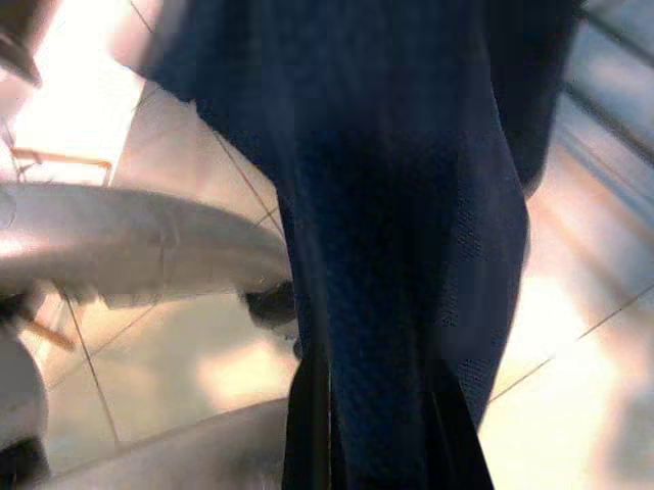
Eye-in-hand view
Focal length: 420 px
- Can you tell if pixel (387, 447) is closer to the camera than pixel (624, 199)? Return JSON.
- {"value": true}
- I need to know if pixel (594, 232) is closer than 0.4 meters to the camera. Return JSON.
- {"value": false}
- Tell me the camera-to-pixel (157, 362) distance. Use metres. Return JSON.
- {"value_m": 0.91}
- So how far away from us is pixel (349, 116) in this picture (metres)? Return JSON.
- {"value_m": 0.06}
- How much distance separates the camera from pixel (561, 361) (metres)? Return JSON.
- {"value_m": 0.65}
